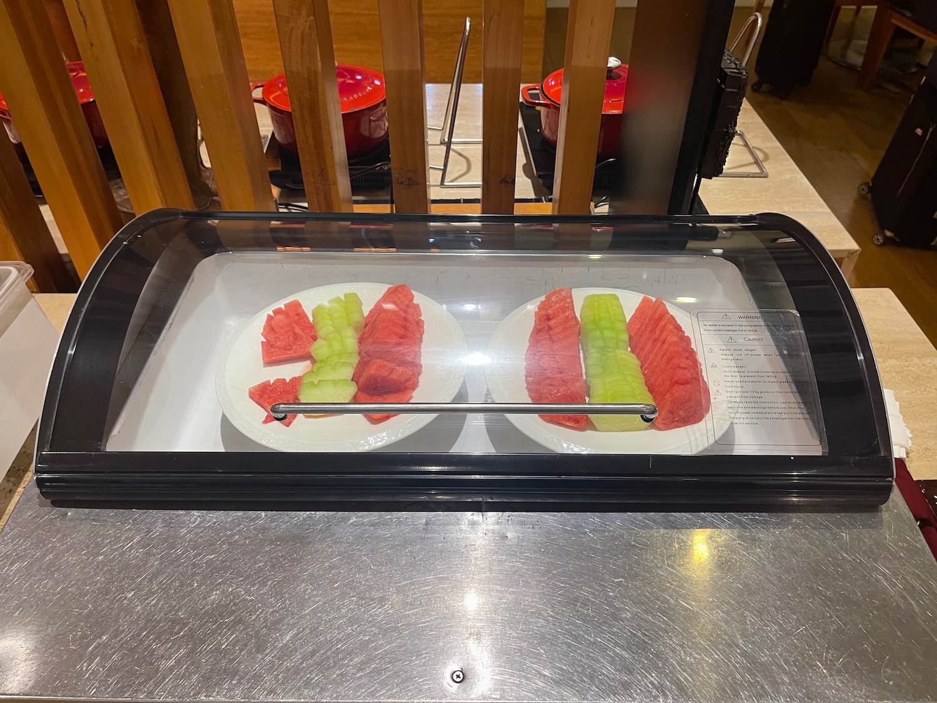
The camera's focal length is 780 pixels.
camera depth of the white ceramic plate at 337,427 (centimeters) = 86.5
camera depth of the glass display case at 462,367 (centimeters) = 90.7
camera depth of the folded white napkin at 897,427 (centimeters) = 101.4
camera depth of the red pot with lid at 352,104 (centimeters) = 145.2
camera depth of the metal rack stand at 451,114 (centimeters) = 143.9
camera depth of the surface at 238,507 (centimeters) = 84.5
